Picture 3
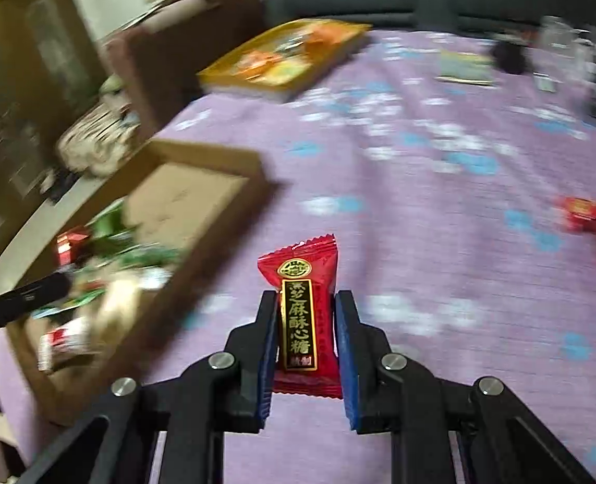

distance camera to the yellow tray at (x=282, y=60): 468 mm
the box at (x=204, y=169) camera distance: 357 mm
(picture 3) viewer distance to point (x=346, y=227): 252 mm
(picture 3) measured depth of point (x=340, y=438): 156 mm
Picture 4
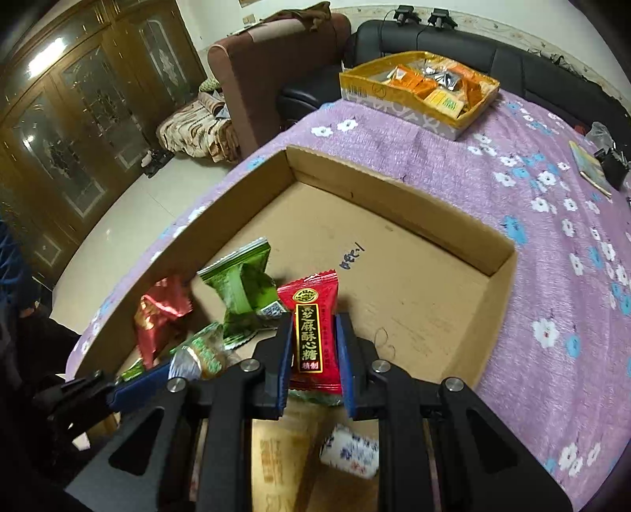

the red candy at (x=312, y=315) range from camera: 118 mm
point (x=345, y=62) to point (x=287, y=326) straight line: 1560 mm
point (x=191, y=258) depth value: 179 mm
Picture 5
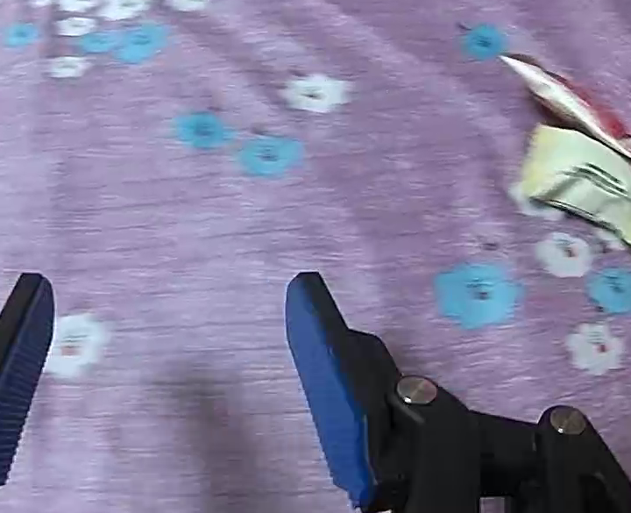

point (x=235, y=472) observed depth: 140 mm
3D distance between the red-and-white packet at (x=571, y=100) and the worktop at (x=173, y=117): 157 mm
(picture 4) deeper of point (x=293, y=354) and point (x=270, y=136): point (x=270, y=136)
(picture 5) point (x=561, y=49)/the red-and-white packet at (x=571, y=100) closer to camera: the red-and-white packet at (x=571, y=100)
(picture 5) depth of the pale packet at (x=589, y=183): 165 mm
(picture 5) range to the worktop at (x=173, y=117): 209 mm
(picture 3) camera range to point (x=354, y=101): 378 mm
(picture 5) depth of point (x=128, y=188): 192 mm
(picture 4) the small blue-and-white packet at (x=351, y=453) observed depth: 89 mm
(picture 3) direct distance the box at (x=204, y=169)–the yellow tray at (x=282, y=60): 255 mm
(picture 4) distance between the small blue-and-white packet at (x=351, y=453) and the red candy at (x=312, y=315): 75 mm
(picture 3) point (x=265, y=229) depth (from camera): 274 mm
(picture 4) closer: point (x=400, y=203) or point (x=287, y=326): point (x=287, y=326)
